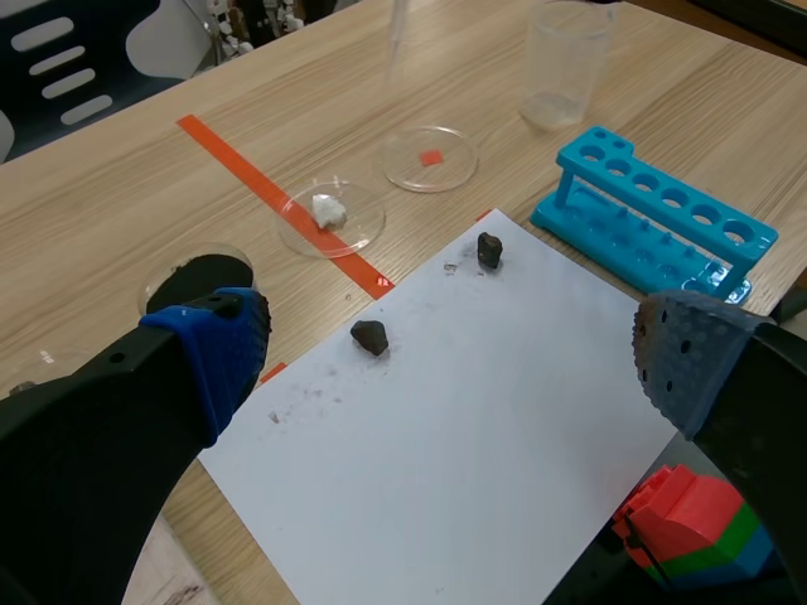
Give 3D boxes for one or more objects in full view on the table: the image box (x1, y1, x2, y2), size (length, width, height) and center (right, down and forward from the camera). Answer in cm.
blue test tube rack: [531, 126, 778, 304], [16.2, 8.0, 7.2], [18.8, -6.2, 36.9] cm

